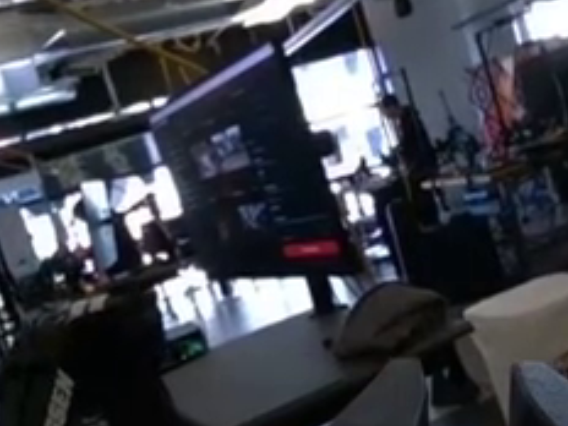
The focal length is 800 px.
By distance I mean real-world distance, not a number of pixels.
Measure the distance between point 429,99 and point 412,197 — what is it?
678mm

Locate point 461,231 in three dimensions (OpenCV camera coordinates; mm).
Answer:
(1054, 108, 4658)

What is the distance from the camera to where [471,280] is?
4.551 meters

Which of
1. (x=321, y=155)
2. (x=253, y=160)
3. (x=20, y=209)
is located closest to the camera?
(x=321, y=155)

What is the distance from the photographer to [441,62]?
5.105m

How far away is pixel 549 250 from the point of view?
15.979 feet

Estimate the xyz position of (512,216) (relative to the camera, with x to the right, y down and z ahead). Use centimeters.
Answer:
(141.9, 2.1, 483.7)

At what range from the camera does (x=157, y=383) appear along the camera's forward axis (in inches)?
27.25

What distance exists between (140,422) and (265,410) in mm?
501

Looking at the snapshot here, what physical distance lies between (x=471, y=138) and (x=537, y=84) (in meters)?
0.534

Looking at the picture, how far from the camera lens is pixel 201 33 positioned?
5115 millimetres

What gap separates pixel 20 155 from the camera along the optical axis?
197.06 inches

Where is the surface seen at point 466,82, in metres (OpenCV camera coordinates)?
(1.179, -0.841, 5.100)

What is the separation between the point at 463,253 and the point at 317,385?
3564 mm

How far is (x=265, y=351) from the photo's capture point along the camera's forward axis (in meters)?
1.510

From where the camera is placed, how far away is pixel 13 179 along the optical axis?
196.03 inches

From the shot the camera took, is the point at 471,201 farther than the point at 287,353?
Yes

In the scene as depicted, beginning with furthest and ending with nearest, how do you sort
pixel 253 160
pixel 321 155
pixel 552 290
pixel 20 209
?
1. pixel 20 209
2. pixel 552 290
3. pixel 253 160
4. pixel 321 155

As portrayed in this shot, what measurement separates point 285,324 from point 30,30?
3.657 metres

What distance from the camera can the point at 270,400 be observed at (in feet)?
3.947

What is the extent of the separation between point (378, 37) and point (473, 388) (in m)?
2.463

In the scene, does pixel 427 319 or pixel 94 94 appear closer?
pixel 427 319

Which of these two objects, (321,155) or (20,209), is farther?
(20,209)
